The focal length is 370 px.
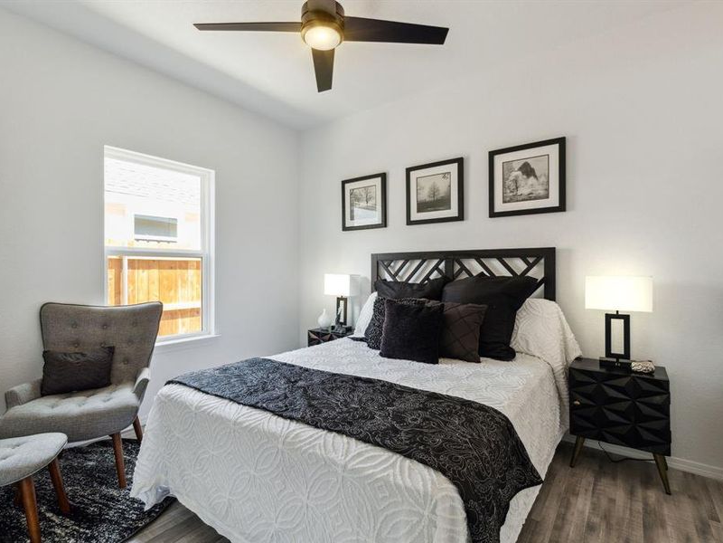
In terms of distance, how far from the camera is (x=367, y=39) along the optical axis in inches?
80.2

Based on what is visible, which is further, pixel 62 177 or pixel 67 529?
pixel 62 177

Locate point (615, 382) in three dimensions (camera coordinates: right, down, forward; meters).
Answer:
(1.48, 0.65, 2.23)

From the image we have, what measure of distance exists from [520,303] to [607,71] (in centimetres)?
172

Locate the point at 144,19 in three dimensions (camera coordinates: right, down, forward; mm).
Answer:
(-1420, -1642, 2361)

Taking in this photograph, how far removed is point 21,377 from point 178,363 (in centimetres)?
108

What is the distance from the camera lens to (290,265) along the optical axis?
4.30 meters

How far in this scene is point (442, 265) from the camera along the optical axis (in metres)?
3.33

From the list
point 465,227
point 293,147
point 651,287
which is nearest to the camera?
point 651,287

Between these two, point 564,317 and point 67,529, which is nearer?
point 67,529

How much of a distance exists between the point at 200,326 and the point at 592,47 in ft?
12.7

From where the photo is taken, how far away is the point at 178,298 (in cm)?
331

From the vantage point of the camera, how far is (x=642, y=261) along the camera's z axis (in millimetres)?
2528

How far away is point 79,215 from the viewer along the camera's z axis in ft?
8.50

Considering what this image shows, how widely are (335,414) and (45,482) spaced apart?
77.0 inches

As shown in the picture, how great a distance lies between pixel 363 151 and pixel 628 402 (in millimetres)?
3014

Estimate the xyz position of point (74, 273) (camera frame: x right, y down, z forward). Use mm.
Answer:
(-2049, 16, 2561)

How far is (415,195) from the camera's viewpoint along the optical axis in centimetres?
351

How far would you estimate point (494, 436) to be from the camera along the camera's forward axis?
55.7 inches

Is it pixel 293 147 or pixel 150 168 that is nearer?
pixel 150 168

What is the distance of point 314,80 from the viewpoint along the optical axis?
320 cm

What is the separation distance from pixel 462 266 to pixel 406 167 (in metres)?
1.11

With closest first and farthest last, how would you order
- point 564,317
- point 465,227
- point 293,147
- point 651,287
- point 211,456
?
1. point 211,456
2. point 651,287
3. point 564,317
4. point 465,227
5. point 293,147
